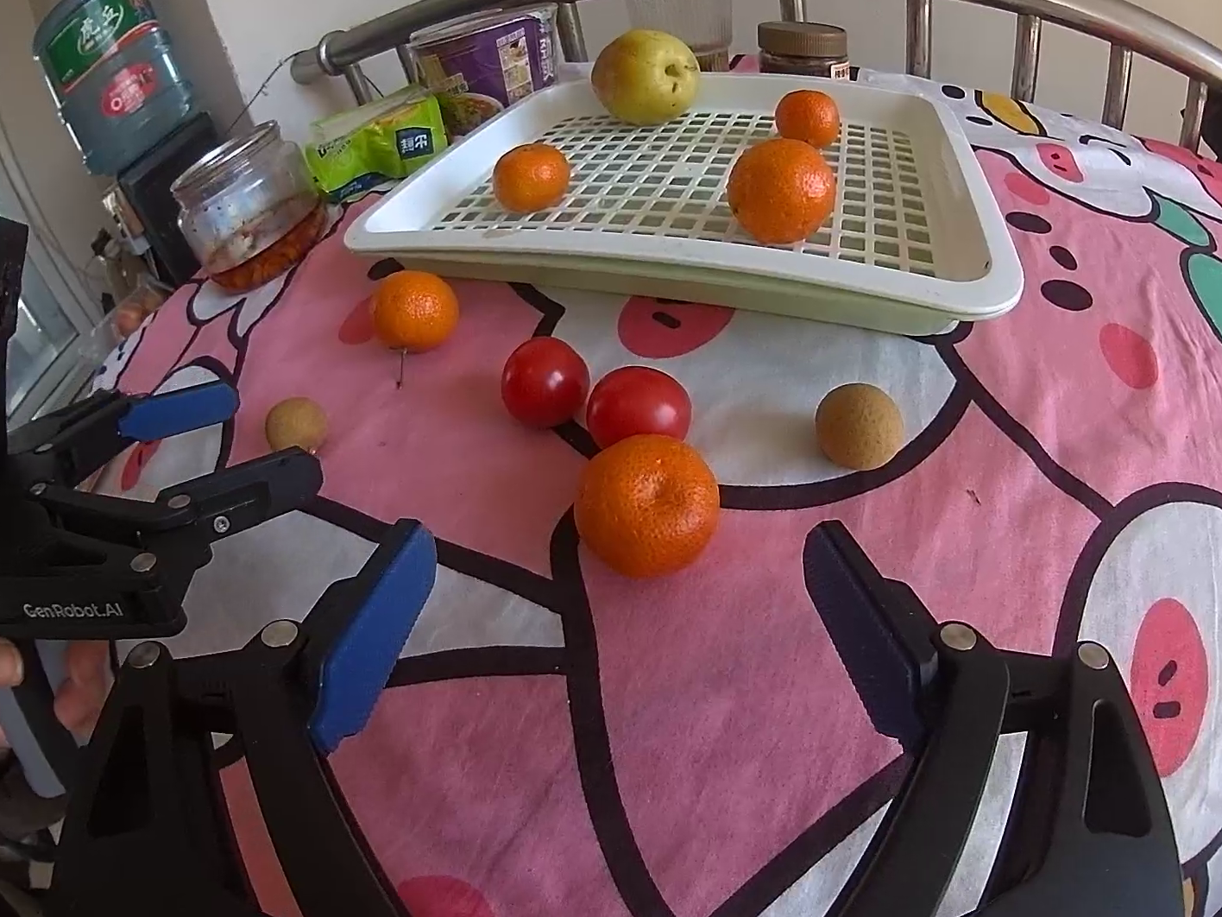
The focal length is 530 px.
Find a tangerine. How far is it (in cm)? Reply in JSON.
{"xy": [650, 496], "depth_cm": 12.4}
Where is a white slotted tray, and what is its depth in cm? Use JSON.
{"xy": [913, 250], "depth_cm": 20.0}
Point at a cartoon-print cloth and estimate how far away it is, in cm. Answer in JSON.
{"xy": [587, 746], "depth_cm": 10.8}
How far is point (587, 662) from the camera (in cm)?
12.4
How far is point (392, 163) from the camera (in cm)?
35.8
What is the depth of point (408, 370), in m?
0.217
